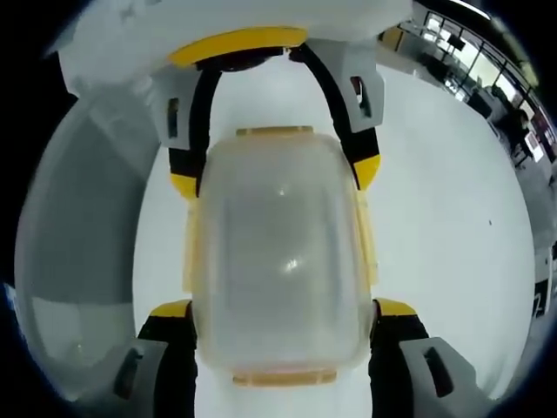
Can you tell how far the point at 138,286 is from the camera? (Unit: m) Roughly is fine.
0.16 m.
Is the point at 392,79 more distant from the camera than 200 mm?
Yep.
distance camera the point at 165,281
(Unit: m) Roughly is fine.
0.17 m.
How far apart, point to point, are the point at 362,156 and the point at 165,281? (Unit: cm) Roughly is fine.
22 cm.
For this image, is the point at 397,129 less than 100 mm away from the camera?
Nope.
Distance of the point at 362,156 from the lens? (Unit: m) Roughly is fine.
0.10 m.
